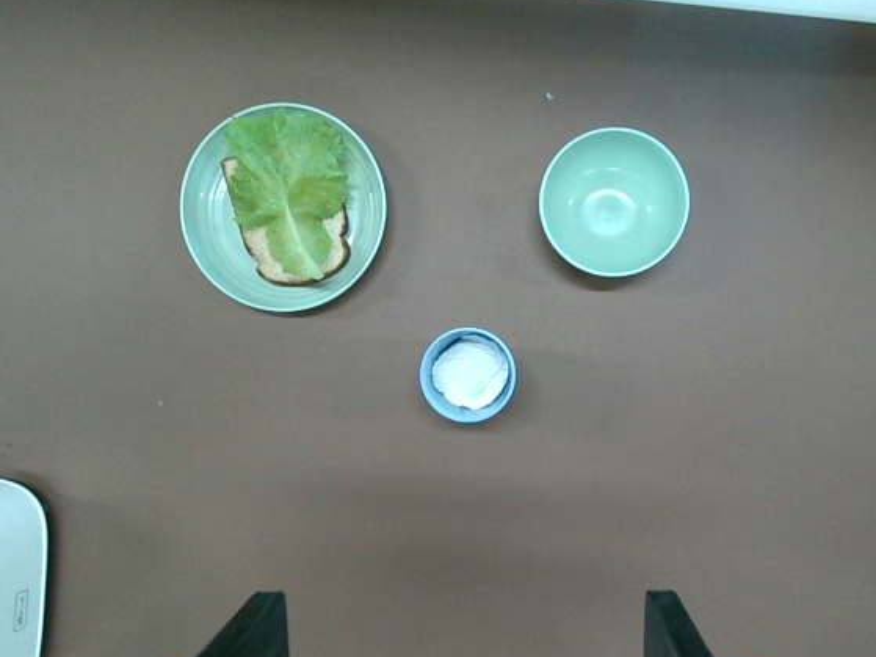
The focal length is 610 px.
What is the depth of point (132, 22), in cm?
60.2
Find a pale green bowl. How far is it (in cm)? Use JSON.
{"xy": [615, 192], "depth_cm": 58.6}
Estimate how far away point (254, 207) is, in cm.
57.6
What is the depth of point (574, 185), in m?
0.580
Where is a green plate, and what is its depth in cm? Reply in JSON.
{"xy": [210, 231], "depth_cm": 59.0}
